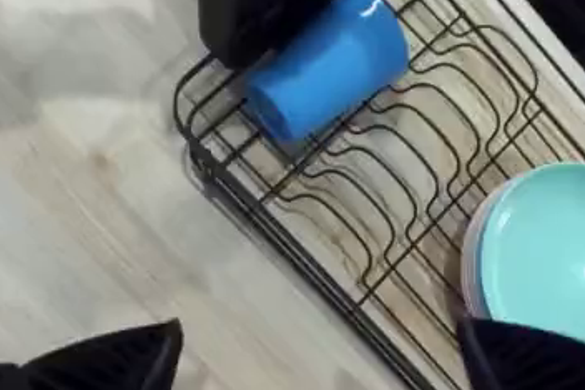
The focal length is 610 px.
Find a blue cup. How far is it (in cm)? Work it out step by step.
Position in the image: (343, 60)
Endpoints: (298, 37), (358, 101)
Apparent size = √((358 − 298)² + (101 − 37)²) = 88 px
Real size ≈ 6.1 cm
Distance = focal length × real size / apparent size = 610 × 6.1 / 88 = 42.3 cm
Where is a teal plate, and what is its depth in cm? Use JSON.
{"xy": [575, 274], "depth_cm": 48.8}
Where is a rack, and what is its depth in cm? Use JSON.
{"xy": [358, 199], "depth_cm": 49.2}
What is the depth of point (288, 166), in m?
0.480
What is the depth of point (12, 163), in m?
0.427
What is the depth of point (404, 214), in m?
0.501
